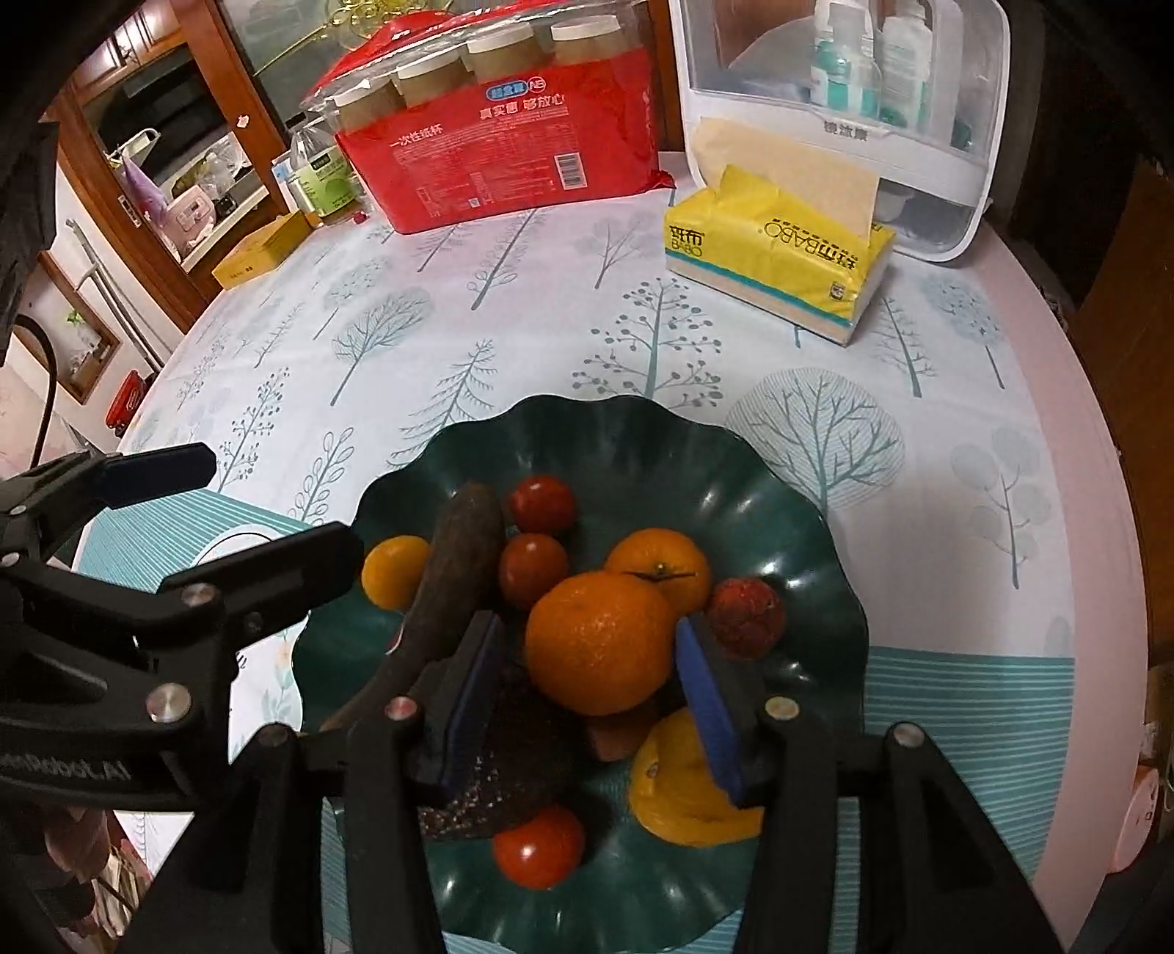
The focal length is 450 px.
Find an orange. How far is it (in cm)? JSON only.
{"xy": [601, 630], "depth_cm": 12.0}
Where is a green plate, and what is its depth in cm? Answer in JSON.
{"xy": [637, 465], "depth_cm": 19.4}
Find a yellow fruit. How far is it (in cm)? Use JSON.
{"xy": [393, 568], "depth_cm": 17.4}
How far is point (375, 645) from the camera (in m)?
0.183
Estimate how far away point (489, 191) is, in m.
0.335
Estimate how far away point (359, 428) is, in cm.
26.0
